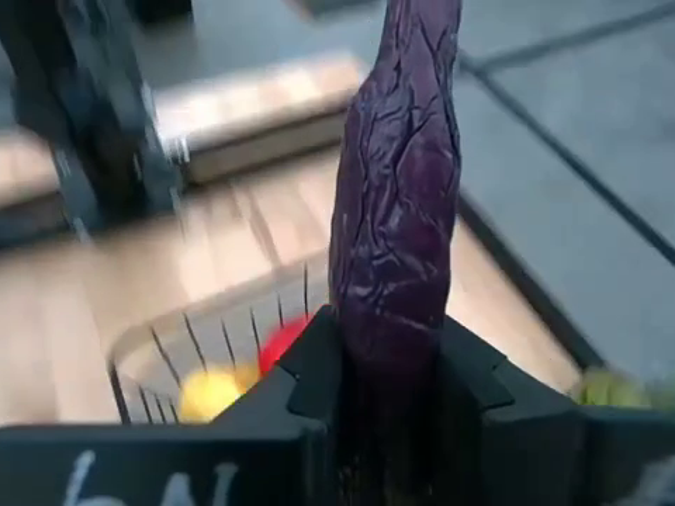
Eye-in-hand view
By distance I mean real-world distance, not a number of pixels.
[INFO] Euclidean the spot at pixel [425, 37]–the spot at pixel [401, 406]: 65mm
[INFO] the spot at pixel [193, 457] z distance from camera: 34mm
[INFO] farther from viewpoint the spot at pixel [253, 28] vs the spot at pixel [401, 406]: the spot at pixel [253, 28]
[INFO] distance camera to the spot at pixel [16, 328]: 438mm
